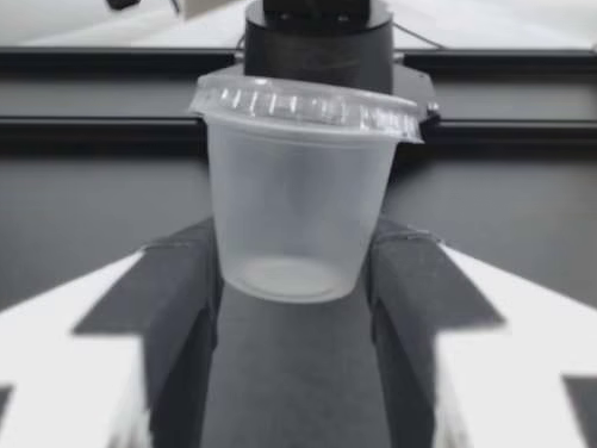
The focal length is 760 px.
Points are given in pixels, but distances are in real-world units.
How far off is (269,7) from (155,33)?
1.086 ft

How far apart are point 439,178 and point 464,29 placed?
340 mm

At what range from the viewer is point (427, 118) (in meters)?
0.594

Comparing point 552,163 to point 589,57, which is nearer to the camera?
point 552,163

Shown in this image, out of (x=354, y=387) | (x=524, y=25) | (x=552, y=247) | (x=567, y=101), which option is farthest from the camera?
(x=524, y=25)

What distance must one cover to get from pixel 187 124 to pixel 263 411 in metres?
0.304

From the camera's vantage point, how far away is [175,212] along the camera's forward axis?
20.73 inches

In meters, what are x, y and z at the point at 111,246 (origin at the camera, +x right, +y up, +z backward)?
(-0.121, -0.014, -0.495)

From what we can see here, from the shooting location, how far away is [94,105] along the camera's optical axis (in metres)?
0.682

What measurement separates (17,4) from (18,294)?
0.510 m

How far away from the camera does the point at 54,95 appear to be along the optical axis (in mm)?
704

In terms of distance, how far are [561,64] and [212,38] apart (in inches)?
14.71

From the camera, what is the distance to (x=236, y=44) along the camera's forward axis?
0.816 meters

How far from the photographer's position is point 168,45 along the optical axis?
77.1 centimetres

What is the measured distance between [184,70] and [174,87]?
4.5cm

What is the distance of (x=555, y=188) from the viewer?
1.770 ft

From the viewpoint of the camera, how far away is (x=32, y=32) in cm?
86.6

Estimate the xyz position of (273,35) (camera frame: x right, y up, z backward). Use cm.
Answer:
(-1.8, 13.9, -55.3)

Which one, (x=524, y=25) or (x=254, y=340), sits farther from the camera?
(x=524, y=25)

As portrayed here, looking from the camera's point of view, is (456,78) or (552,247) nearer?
(552,247)

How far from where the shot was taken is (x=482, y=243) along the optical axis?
0.484 metres

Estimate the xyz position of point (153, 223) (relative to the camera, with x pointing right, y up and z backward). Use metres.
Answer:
(-0.098, 0.000, -0.515)

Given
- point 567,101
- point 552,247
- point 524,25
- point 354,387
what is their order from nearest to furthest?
point 354,387 < point 552,247 < point 567,101 < point 524,25
